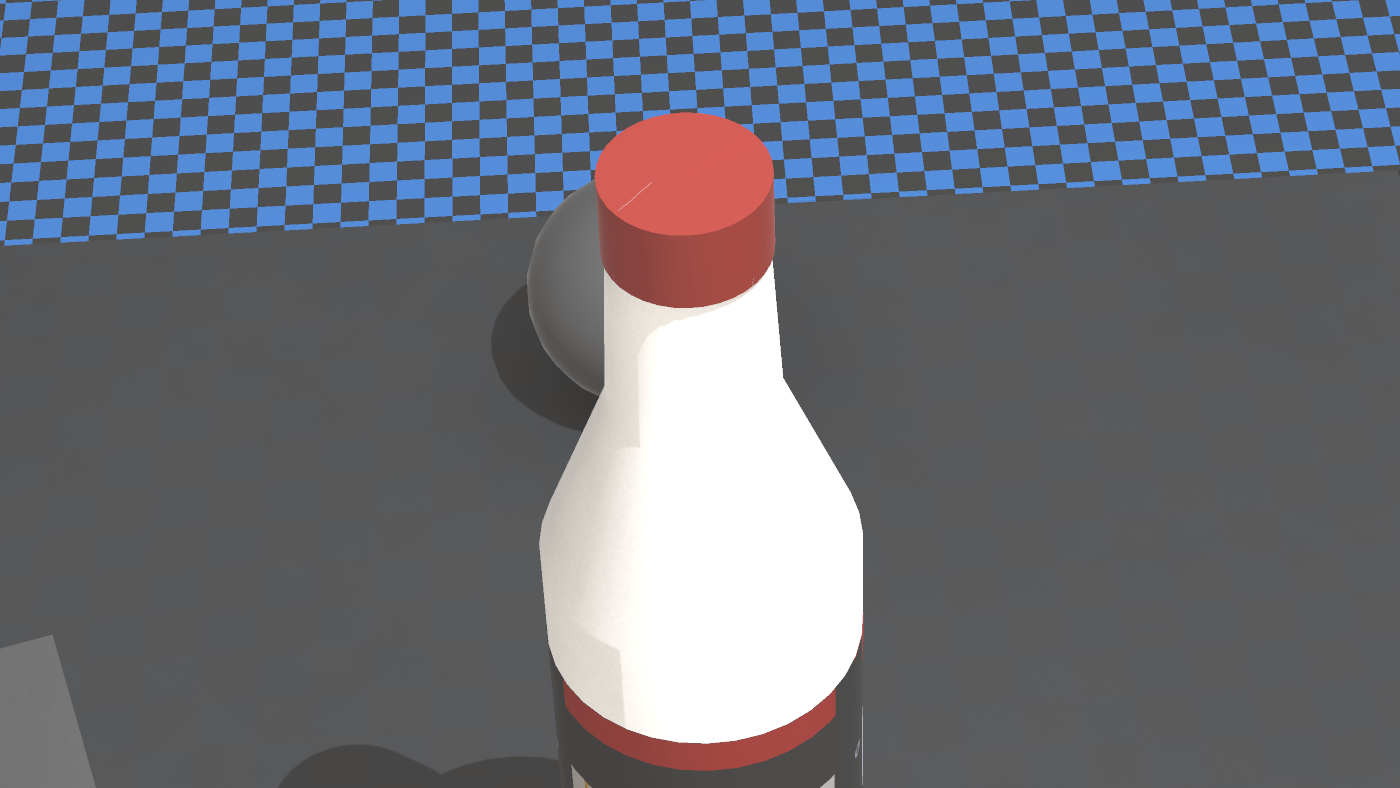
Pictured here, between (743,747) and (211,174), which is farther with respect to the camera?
(211,174)

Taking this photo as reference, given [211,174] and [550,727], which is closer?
[550,727]

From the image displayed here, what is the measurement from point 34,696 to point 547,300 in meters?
0.40

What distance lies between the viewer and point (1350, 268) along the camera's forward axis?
3.081ft

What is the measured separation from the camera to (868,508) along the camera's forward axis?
2.918 ft

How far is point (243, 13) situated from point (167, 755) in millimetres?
1345

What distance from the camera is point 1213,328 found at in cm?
92.6

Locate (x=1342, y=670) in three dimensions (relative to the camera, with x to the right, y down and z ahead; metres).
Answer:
(0.145, 0.062, 0.852)

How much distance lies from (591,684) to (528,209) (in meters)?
1.34

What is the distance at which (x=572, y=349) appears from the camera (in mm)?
885

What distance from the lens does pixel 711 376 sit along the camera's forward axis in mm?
648

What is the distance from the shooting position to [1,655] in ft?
1.65

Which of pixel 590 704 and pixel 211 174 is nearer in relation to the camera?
pixel 590 704

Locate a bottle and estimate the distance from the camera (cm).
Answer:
[699, 501], 66.6 cm

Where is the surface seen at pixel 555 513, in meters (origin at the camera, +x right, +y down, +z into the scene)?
(-0.026, 0.022, 0.694)

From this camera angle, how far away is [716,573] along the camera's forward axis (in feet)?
2.21

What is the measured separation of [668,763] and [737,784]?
0.01m

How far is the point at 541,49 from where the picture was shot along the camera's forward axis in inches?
83.48
